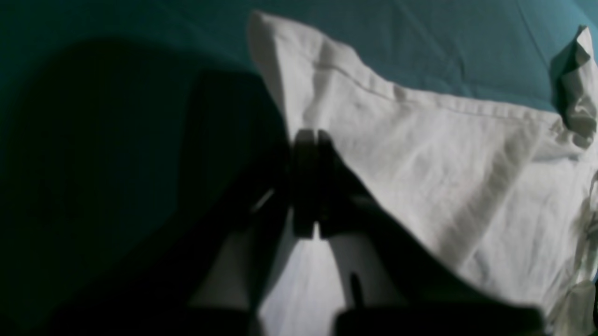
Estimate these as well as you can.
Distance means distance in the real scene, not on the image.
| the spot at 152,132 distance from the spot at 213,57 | 4.9cm. |
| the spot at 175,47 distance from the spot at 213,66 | 1.9cm. |
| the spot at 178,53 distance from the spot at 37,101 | 6.2cm. |
